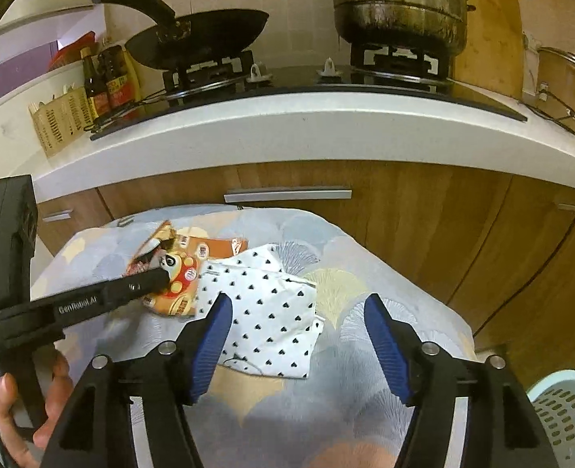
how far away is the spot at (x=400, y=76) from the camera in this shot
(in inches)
13.4 in
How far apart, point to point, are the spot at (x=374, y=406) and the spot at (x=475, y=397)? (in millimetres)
84 mm
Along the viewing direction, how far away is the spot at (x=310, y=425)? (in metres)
0.117 m
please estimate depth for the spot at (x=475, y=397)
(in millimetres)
52 mm
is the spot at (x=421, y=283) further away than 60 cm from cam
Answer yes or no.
no
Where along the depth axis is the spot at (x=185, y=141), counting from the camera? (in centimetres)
22.9 cm
